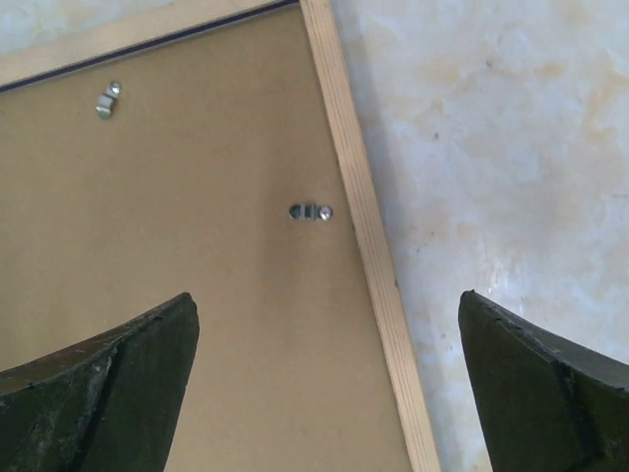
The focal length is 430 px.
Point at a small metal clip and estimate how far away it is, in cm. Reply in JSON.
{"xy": [108, 97], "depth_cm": 23.5}
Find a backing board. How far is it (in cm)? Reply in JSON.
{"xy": [91, 215], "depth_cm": 24.2}
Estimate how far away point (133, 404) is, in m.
0.099
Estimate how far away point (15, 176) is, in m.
0.245
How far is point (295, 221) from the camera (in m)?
0.232
